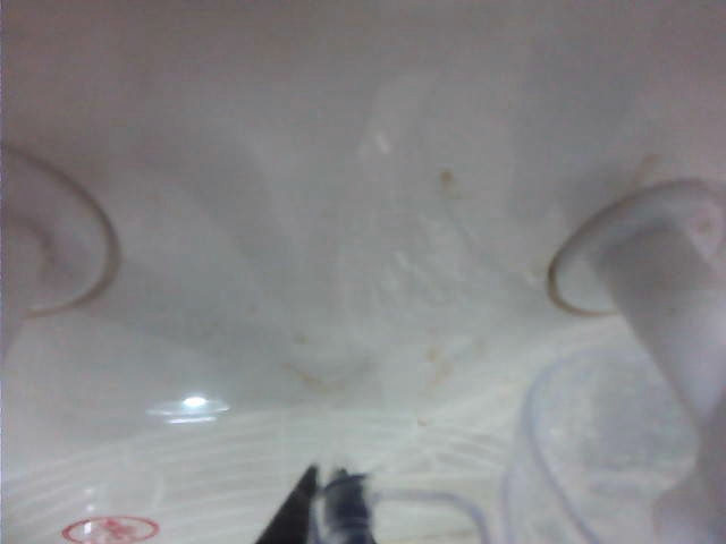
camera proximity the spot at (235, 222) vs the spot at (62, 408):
The spot at (235, 222).
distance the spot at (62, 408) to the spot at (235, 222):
6 cm.
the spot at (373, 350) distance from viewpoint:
10 cm.
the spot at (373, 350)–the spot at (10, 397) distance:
7 cm.
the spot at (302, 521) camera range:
8 cm.
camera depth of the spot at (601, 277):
9 cm.
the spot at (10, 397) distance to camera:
9 cm.
